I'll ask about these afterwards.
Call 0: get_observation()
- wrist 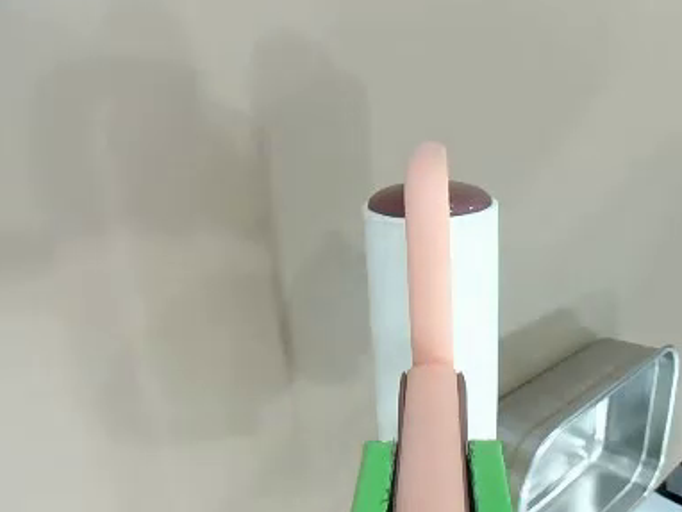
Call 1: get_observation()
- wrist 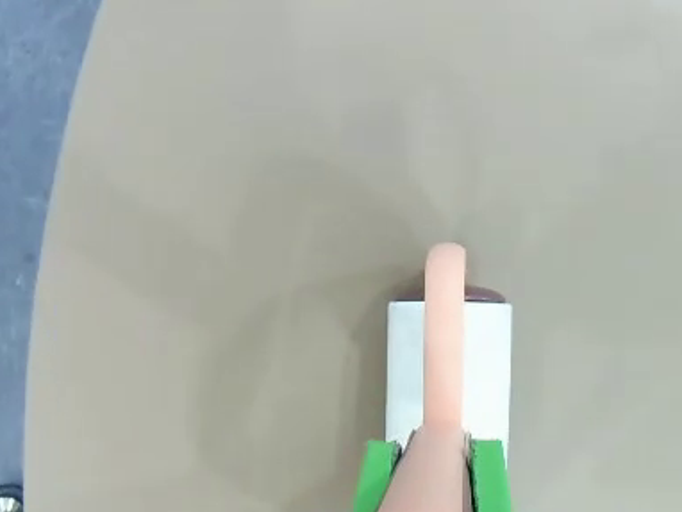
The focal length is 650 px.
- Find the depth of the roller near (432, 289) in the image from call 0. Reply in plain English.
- In camera coordinates, the roller near (432, 289) in the image from call 0 has a depth of 16.4 centimetres.
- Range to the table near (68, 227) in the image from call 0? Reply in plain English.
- The table near (68, 227) in the image from call 0 is at a depth of 19.7 centimetres.
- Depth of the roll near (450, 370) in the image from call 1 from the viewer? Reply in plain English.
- Looking through the camera, the roll near (450, 370) in the image from call 1 is about 15.5 centimetres away.
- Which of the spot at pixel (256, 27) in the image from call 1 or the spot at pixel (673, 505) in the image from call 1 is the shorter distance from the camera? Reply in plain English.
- Of the spot at pixel (673, 505) in the image from call 1 and the spot at pixel (256, 27) in the image from call 1, the one nearer the lens is the spot at pixel (256, 27) in the image from call 1.
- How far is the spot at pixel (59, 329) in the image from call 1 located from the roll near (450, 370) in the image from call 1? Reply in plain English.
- Measured in 3D, the distance from the spot at pixel (59, 329) in the image from call 1 to the roll near (450, 370) in the image from call 1 is 13.9 centimetres.
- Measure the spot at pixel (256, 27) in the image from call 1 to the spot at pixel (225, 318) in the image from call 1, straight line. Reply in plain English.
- Between the spot at pixel (256, 27) in the image from call 1 and the spot at pixel (225, 318) in the image from call 1, the distance is 10.5 centimetres.
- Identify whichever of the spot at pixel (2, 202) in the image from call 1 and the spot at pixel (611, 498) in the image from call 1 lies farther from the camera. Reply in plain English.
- Of the spot at pixel (2, 202) in the image from call 1 and the spot at pixel (611, 498) in the image from call 1, the one with the larger depth is the spot at pixel (2, 202) in the image from call 1.
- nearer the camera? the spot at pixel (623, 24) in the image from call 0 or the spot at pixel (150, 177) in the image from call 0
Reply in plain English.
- Of the two, the spot at pixel (623, 24) in the image from call 0 and the spot at pixel (150, 177) in the image from call 0, the one nearest the camera is the spot at pixel (150, 177) in the image from call 0.
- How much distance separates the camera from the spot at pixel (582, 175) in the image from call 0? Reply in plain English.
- Measured from the camera, the spot at pixel (582, 175) in the image from call 0 is 37.3 centimetres away.
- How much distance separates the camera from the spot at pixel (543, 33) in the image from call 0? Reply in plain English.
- The spot at pixel (543, 33) in the image from call 0 has a depth from the camera of 32.6 centimetres.
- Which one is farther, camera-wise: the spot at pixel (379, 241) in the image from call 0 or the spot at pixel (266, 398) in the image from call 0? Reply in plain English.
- In terms of distance to the camera, between the spot at pixel (379, 241) in the image from call 0 and the spot at pixel (266, 398) in the image from call 0 the larger belongs to the spot at pixel (266, 398) in the image from call 0.
